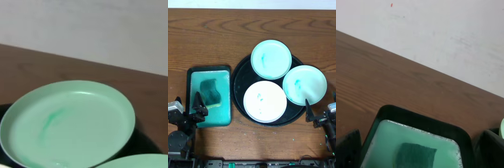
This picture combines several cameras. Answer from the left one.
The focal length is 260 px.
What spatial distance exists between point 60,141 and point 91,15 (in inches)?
14.07

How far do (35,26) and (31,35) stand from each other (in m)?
0.027

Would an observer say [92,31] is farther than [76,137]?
Yes

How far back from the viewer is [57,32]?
0.694 metres

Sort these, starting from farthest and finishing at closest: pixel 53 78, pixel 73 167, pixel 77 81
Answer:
1. pixel 53 78
2. pixel 77 81
3. pixel 73 167

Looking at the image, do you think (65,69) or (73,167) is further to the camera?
(65,69)

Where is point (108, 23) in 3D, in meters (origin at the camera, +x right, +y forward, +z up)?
(0.059, 0.619, 0.138)

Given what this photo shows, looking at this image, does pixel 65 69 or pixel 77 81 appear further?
pixel 65 69

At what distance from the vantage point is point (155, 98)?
501 mm

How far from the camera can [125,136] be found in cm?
35.5

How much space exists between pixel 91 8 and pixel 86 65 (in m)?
0.132

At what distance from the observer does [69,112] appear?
419 millimetres

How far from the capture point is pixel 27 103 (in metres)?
0.426

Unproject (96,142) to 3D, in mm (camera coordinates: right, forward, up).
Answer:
(18, 362, -81)

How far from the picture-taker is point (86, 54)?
677 millimetres

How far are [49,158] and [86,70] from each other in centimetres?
30.9

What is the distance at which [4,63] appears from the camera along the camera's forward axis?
26.13 inches

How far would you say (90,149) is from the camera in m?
0.351

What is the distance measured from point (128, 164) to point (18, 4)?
54.6cm

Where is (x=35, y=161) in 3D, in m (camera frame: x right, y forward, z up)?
(-0.058, 0.341, -0.098)

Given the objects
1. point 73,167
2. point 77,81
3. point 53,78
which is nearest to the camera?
point 73,167

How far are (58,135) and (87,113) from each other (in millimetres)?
58

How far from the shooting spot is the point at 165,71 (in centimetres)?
59.2
